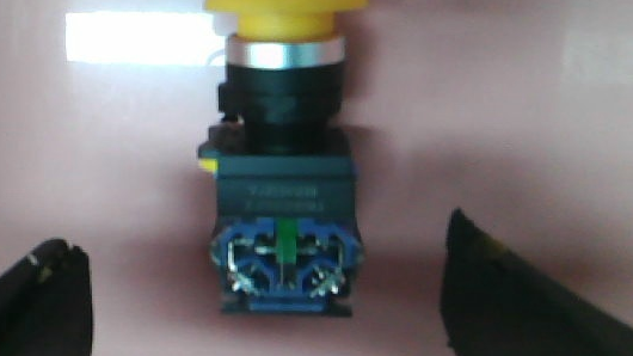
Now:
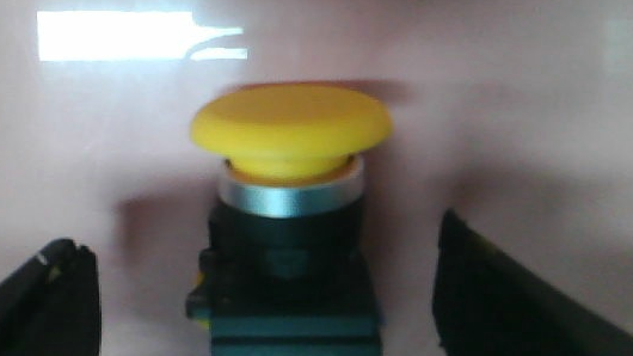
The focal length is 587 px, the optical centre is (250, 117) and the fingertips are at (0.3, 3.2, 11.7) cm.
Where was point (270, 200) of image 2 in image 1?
[266, 54]
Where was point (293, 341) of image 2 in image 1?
[283, 178]
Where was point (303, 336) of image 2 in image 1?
[291, 174]
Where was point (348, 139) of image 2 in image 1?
out of view
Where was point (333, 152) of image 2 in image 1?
[318, 8]
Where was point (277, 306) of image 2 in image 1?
[271, 150]
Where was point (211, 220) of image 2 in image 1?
[220, 85]
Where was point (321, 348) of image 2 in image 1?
[306, 183]
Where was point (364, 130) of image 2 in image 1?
out of view
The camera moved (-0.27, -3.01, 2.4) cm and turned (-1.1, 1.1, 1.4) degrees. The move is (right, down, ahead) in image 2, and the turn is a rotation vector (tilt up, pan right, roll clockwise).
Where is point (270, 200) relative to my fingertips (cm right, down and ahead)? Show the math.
Same point in image 1: (266, 54)
Lens distortion: small
Corrected for the turn = (266, 54) rotated by (1.1, -1.1, -1.4) degrees = (253, 42)
Shift in y = 42 - 200 = -158 px
Pixels from centre = 42 - 117 = -75 px
Depth = (focal length * move down - pixels from centre * move ahead) / shift = (587 * (-3.01) - (-75) * 2.4) / (-158) = (-1766.87 - (-180)) / (-158) = -1586.87 / (-158) = 10.0 cm
Right of the camera = (x - centre x) * depth / focal length = (270 - 250) * 10.0 / 587 = 0.3 cm
Down from the camera = (y - centre y) * depth / focal length = (200 - 117) * 10.0 / 587 = 1.4 cm
From the fingertips = (right, down, depth) - fingertips = (0.3, 1.4, 10.0) - (0.3, 3.2, 11.7) = (0.0, -1.8, -1.7) cm
Would closing now pinch that exact spot? no
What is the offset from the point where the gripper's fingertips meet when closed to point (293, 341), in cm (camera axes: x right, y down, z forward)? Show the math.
Same point in image 1: (283, 178)
Lens distortion: small
Corrected for the turn = (283, 178) rotated by (1.1, -1.1, -1.4) degrees = (273, 166)
Shift in y = 166 - 341 = -175 px
Pixels from centre = 166 - 117 = 49 px
Depth = (focal length * move down - pixels from centre * move ahead) / shift = (587 * (-3.01) - 49 * 2.4) / (-175) = (-1766.87 - 117.6) / (-175) = -1884.47 / (-175) = 10.8 cm
Right of the camera = (x - centre x) * depth / focal length = (293 - 250) * 10.8 / 587 = 0.8 cm
Down from the camera = (y - centre y) * depth / focal length = (341 - 117) * 10.8 / 587 = 4.1 cm
From the fingertips = (right, down, depth) - fingertips = (0.8, 4.1, 10.8) - (0.3, 3.2, 11.7) = (0.5, 0.9, -0.9) cm
Would closing now pinch that exact spot? yes
